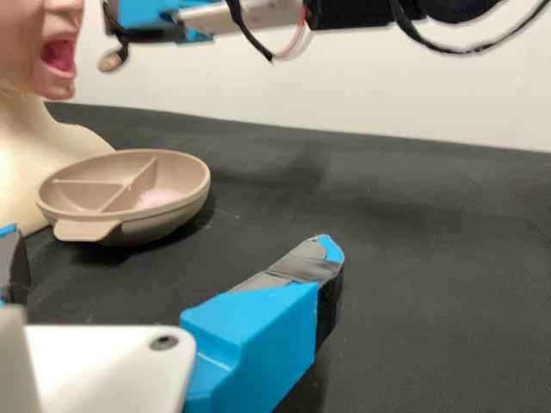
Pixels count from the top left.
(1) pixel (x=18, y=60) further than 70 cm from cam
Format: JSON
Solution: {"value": false}
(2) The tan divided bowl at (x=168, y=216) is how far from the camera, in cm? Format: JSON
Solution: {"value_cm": 36.8}
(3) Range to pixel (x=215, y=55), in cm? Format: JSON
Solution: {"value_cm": 69.3}
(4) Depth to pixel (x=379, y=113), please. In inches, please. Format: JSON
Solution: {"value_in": 25.2}
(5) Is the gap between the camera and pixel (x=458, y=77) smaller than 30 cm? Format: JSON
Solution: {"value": false}
